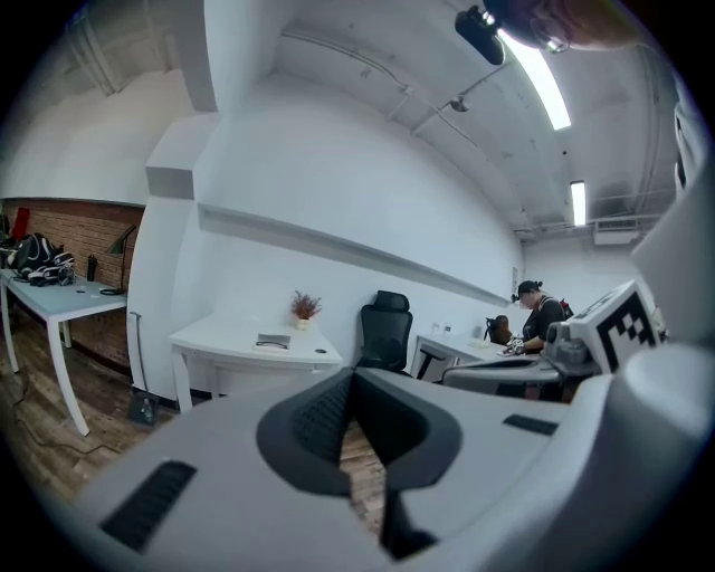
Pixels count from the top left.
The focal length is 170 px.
Weighing the spot at [283, 253] against the spot at [459, 201] for camera distance, the nearer is the spot at [283, 253].
Given the small grey case at pixel [273, 342] and the spot at [269, 238], the farther one from the lens is the spot at [269, 238].
From the look of it, the spot at [411, 163] is 1.5 m from the camera.
Measured in 3D, the distance from the spot at [475, 153] to the spot at [269, 238] is 2.6 m.
The camera sees the spot at [301, 353] at a depth of 0.7 m.
The estimated depth of the spot at [372, 158] from the camera is 1.3 m.
